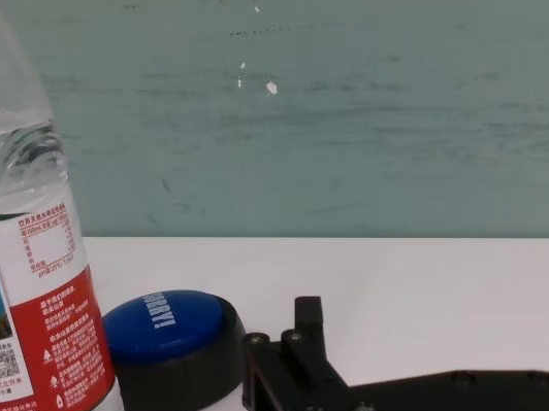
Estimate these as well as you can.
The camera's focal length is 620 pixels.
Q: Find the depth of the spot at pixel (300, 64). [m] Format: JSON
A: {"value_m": 0.474}
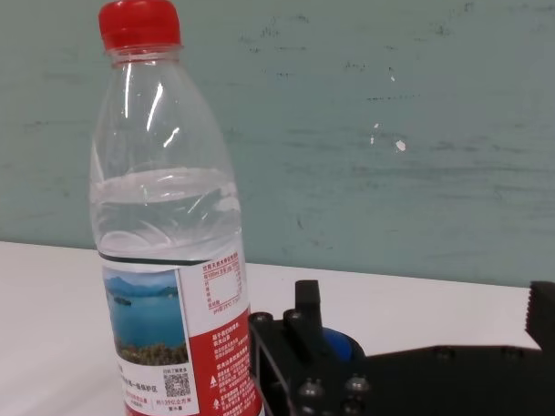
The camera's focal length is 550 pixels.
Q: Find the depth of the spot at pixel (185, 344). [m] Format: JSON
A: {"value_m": 0.229}
